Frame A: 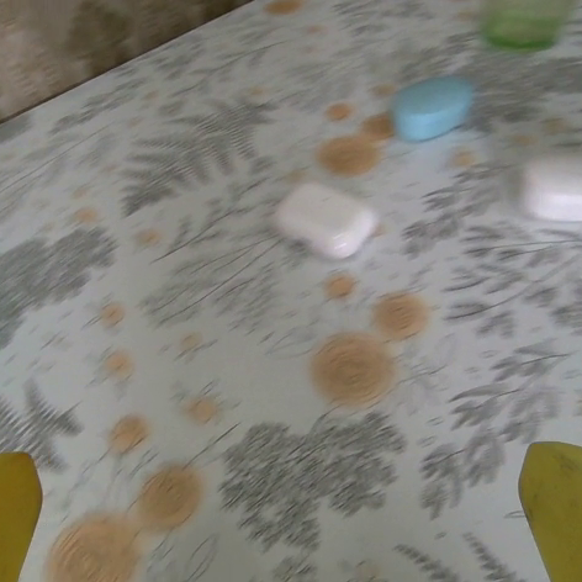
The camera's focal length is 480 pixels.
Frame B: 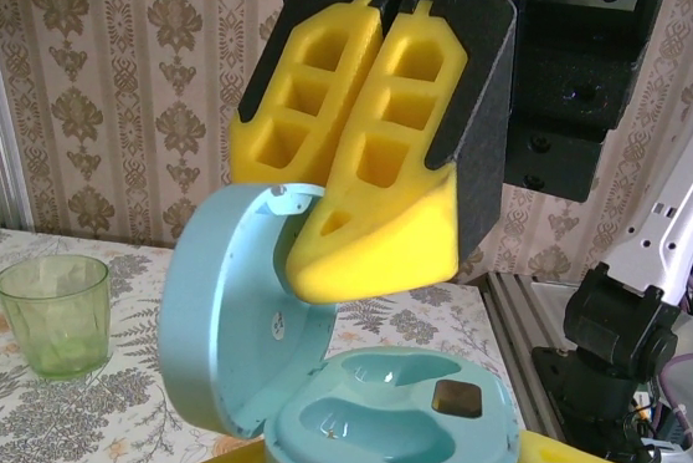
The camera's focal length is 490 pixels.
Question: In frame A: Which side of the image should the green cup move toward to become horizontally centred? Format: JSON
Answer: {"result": "left"}

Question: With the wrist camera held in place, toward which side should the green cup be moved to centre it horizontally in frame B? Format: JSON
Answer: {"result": "right"}

